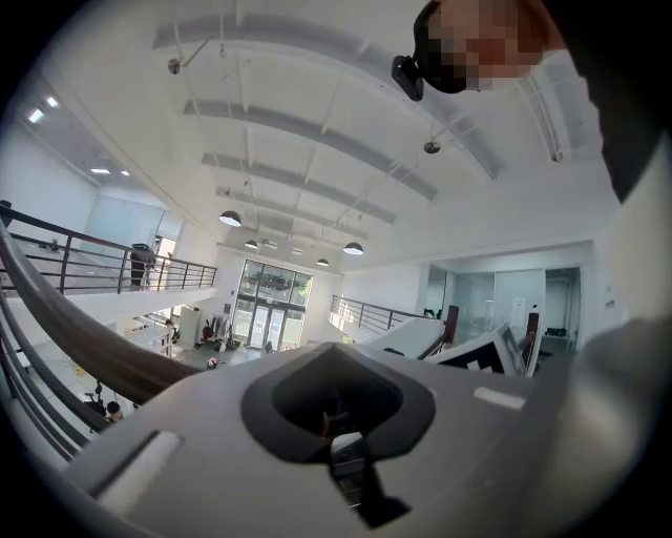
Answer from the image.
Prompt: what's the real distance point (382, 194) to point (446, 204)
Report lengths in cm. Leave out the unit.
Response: 115.0

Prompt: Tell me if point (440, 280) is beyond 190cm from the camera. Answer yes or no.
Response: yes

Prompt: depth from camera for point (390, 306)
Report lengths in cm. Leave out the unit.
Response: 319.4

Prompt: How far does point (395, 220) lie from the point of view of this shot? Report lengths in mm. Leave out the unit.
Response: 3396

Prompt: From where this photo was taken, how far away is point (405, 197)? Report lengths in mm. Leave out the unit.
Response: 2669

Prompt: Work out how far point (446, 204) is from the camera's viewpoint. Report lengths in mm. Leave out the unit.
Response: 2153

